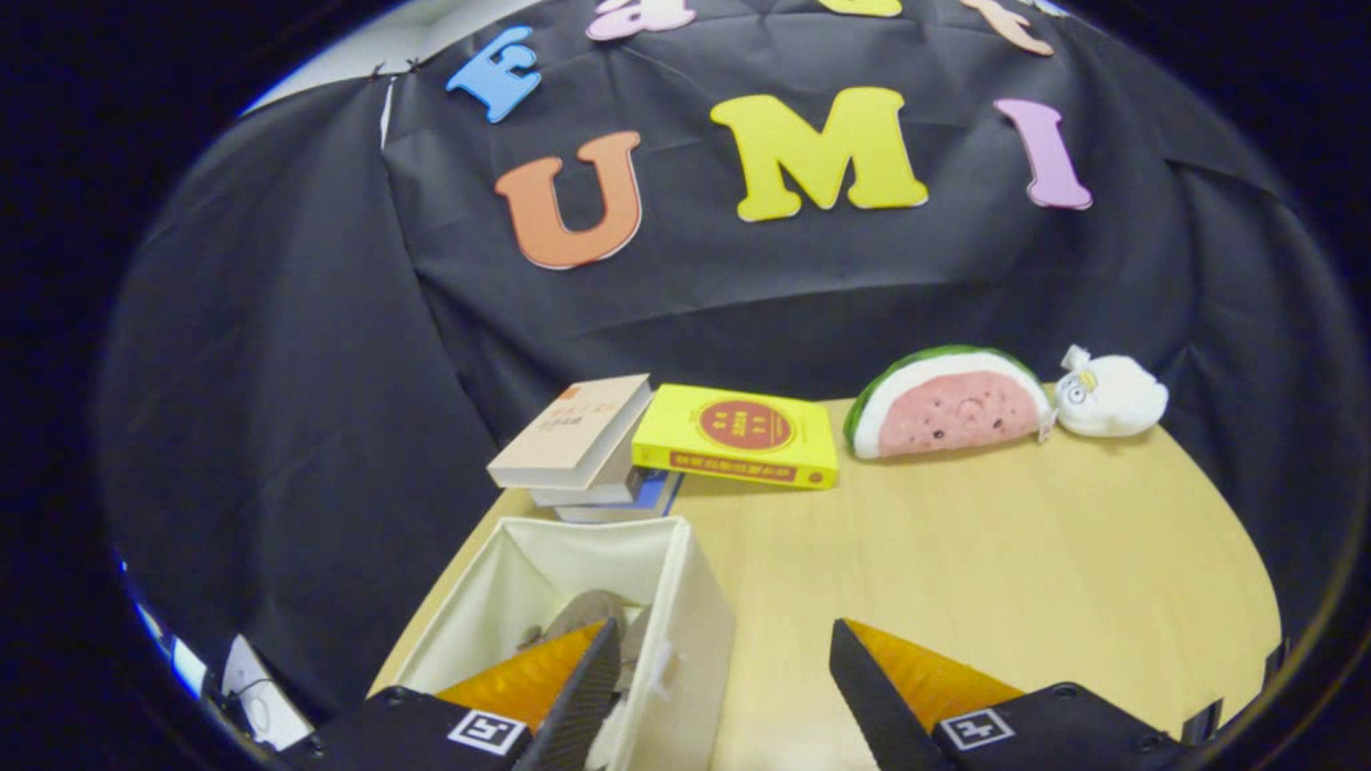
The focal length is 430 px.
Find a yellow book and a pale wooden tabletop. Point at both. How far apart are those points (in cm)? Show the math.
Yellow book: pixel (737, 437), depth ≈ 58.4 cm
Pale wooden tabletop: pixel (1018, 555), depth ≈ 38.8 cm
Difference across the image ≈ 34.9 cm
Depth difference = 58.4 - 38.8 = 19.6 cm
Straight-line distance = √(difference across the image² + depth difference²) = √(34.9² + 19.6²) = 40.0 cm
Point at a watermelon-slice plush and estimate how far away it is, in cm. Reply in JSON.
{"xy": [950, 404], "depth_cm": 51.8}
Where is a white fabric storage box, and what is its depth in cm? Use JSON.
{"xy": [686, 650], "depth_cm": 26.5}
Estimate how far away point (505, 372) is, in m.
0.94
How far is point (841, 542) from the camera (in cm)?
47.6
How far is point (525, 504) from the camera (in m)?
0.65
